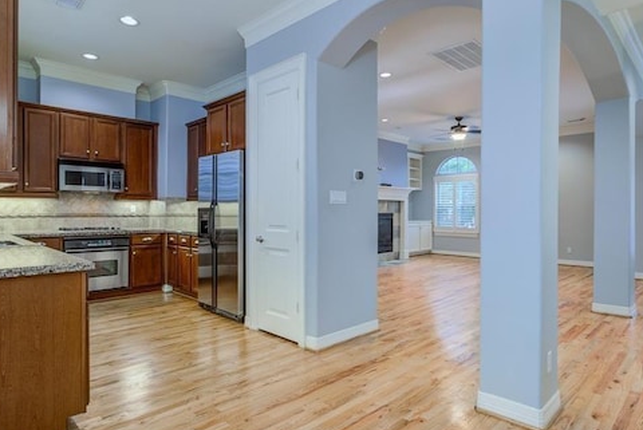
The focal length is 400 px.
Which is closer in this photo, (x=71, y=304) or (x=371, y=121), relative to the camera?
(x=71, y=304)

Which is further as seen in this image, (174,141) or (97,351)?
(174,141)

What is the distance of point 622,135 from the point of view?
14.8ft

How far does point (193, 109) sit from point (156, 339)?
370 cm

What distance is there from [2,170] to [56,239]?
3.11 m

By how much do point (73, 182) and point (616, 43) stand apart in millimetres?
6215

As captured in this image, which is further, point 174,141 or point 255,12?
point 174,141

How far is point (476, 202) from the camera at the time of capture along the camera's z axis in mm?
9812

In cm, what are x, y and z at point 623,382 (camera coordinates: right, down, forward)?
(210, 116, 277)

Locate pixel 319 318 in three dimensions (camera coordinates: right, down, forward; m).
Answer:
(-0.02, 0.88, 3.42)

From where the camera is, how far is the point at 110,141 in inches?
215

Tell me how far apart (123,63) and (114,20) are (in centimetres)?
120

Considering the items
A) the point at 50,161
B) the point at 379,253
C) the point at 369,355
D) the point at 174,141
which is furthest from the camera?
the point at 379,253

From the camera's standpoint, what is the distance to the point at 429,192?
1081 cm

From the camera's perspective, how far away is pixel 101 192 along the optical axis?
17.8 feet

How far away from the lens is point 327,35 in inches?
131

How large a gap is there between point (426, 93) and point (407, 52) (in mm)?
1706

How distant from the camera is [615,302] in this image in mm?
4539

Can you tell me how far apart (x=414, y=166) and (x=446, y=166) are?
0.84m

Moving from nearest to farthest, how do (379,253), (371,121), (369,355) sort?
1. (369,355)
2. (371,121)
3. (379,253)

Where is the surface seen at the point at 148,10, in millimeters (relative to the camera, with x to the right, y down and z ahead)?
(-1601, -1890, 3738)

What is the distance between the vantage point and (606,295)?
4607 millimetres

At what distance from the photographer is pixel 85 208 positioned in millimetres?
5556
